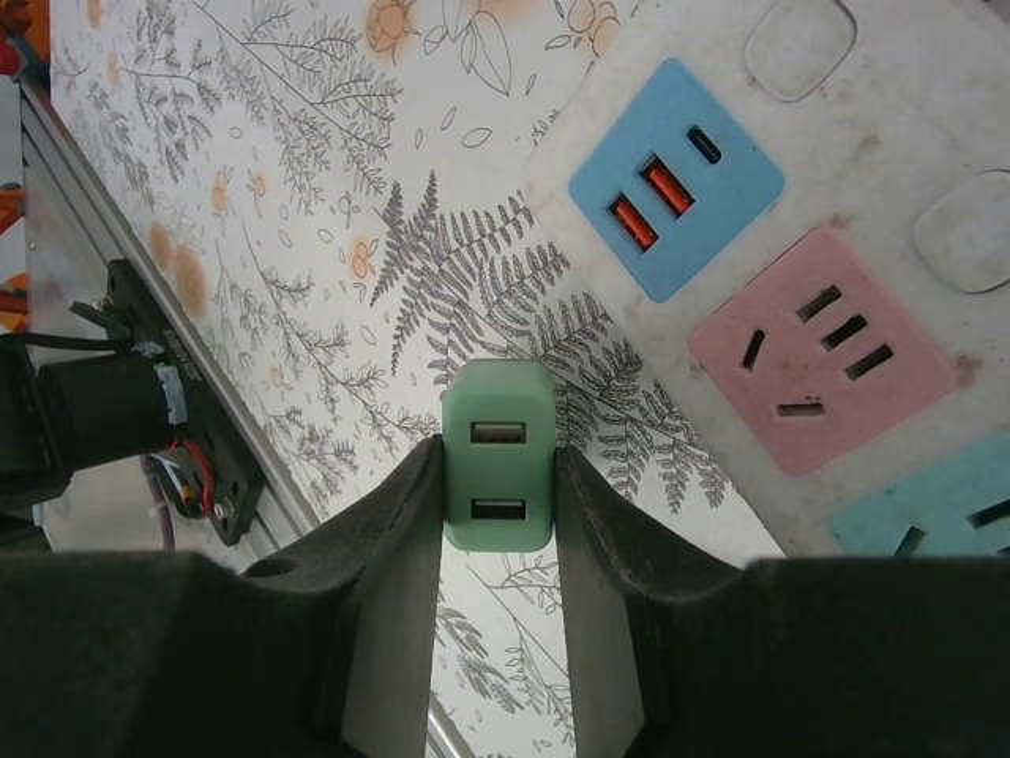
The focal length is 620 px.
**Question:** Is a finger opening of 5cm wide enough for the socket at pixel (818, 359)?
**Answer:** Yes.

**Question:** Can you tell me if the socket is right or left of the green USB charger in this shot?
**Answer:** Right.

